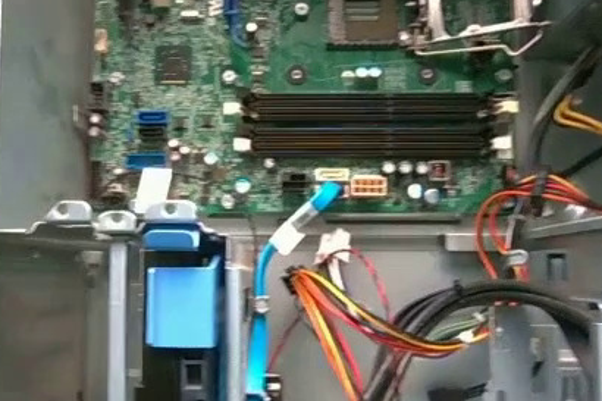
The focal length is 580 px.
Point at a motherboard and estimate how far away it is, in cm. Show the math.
Pixel: (266, 3)
Edge pixels: (94, 42), (506, 47)
Span in the image = √((506 − 94)² + (47 − 42)²) = 412 px
True span ≈ 23.2 cm
Distance = focal length × true span ÷ span in the image = 580 × 23.2 ÷ 412 = 32.7 cm
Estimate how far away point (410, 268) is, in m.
0.337
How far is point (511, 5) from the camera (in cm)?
31.8
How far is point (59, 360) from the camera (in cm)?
29.8
